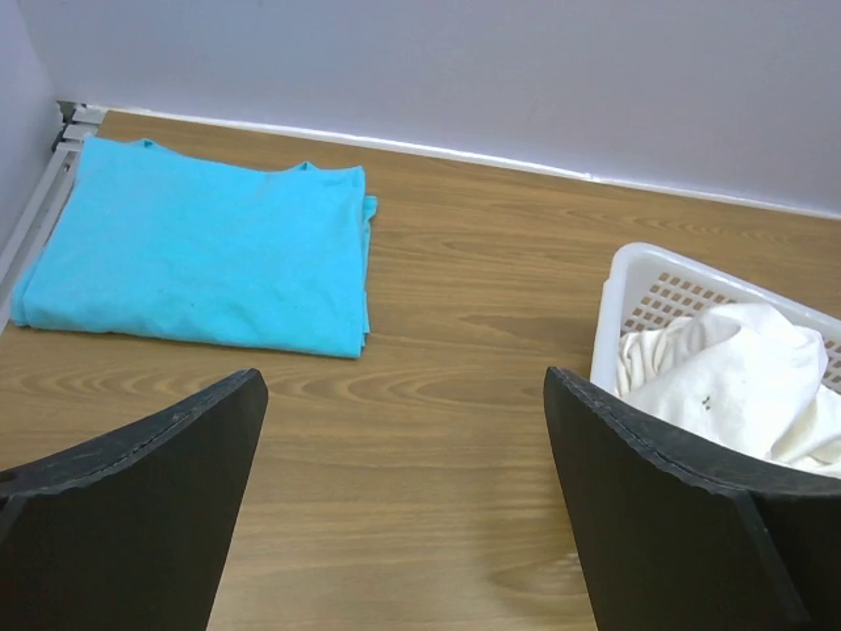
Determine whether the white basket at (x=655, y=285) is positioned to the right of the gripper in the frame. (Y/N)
Y
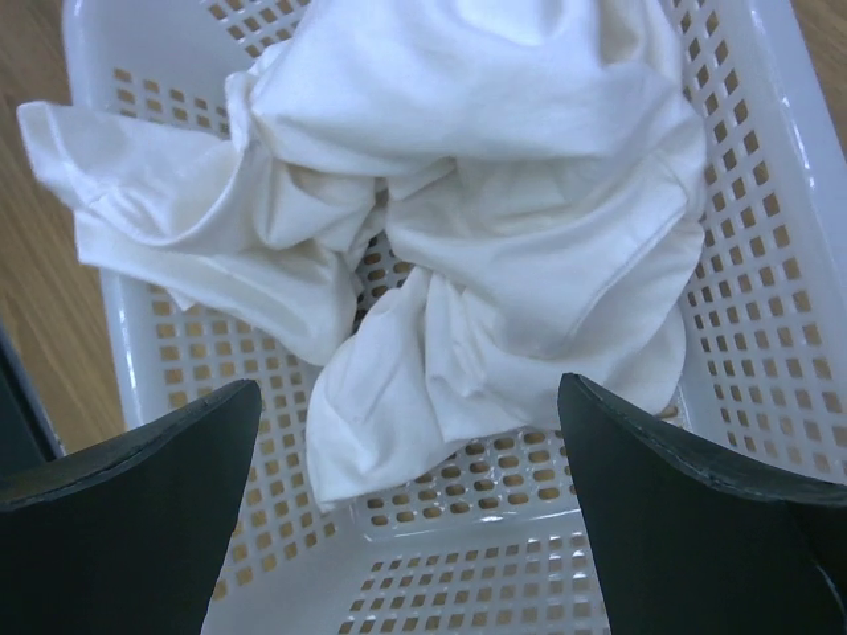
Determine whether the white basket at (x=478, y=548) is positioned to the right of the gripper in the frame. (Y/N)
Y
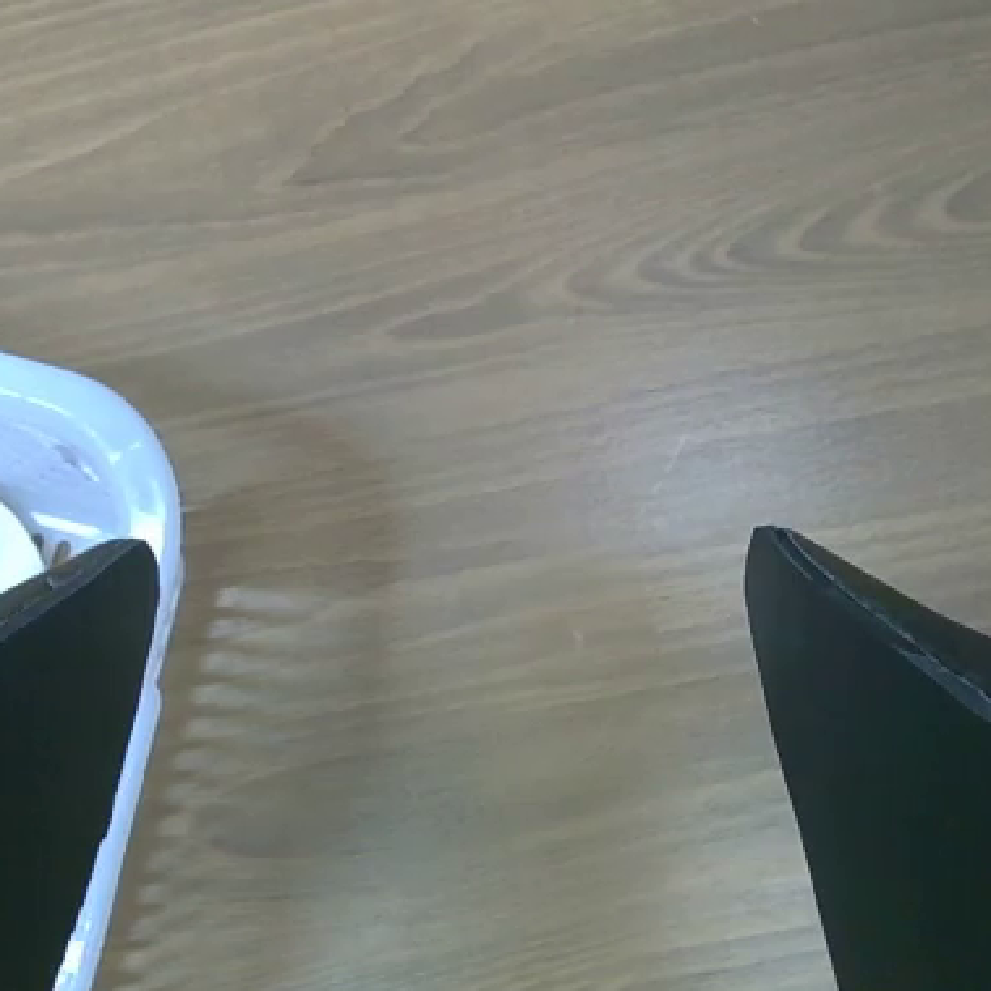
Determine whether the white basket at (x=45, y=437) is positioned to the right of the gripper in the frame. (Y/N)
N
